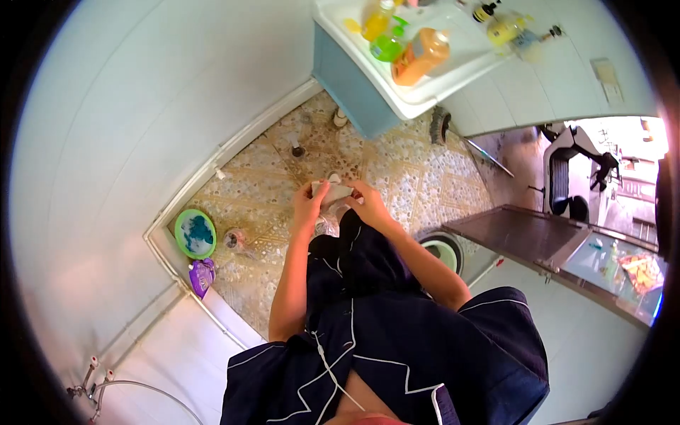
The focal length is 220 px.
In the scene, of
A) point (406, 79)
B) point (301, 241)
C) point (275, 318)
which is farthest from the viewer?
point (406, 79)

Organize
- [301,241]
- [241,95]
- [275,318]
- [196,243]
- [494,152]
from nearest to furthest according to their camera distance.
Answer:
[275,318] < [301,241] < [241,95] < [196,243] < [494,152]

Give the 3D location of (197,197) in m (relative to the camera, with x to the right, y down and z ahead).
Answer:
(-0.982, -0.073, 1.247)

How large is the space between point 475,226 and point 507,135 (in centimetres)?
85.6

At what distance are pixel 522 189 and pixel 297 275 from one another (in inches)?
80.91

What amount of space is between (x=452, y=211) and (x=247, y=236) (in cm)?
145.4

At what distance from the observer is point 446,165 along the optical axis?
1.409 m

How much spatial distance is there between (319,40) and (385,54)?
30.3cm

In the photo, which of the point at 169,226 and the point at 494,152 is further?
the point at 494,152

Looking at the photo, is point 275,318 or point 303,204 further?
point 303,204

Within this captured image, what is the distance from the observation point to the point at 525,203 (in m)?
1.483

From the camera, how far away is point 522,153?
4.670 feet

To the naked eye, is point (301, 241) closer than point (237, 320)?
Yes

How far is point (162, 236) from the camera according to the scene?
3.536ft

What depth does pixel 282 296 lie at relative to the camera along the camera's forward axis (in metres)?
0.403

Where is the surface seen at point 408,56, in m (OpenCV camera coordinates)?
(0.165, -0.370, 0.414)

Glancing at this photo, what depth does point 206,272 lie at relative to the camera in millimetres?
1184

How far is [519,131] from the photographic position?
136.9 cm

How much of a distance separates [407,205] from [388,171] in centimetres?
26.8

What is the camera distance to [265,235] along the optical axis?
135.9cm

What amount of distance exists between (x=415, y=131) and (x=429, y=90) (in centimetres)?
87.4

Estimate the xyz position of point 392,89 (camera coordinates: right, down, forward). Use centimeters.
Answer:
(13.8, -31.8, 51.0)

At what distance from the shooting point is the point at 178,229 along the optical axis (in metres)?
1.155
